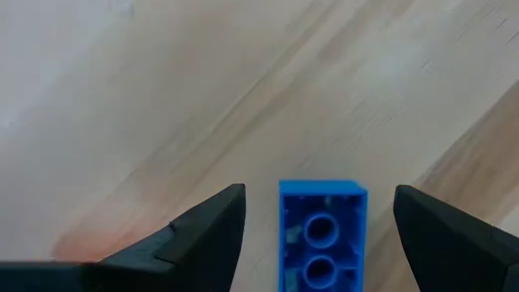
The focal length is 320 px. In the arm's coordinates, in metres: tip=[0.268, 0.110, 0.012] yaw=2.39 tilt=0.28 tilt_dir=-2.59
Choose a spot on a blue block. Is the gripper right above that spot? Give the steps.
Blue block: pixel (322, 205)
Where the gripper would land: (323, 196)
Error right in the image ≈ -0.001 m
Error up in the image ≈ -0.004 m
Image right, in the arm's axes = (cos(yaw), sin(yaw)) = (cos(2.39), sin(2.39)) = (-0.731, 0.683)
Image up, in the arm's axes = (-sin(yaw), cos(yaw)) = (-0.683, -0.731)
Move = error right × image right + error up × image up = -0.001 × (-0.731, 0.683) + (-0.004) × (-0.683, -0.731) = (0.003, 0.002) m
Target = tip + move = (0.268, 0.110) + (0.003, 0.002) = (0.271, 0.112) m
Length of the move = √(0.003² + 0.002²) = 0.004 m
Lined up (within 0.02 m)? 0.004 < 0.02, so yes
